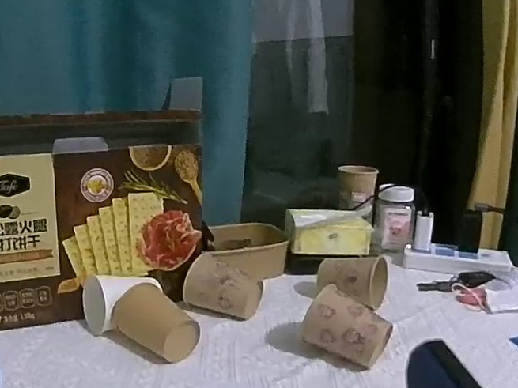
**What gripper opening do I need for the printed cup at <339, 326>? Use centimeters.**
~6 cm

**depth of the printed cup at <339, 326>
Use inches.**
~19 in

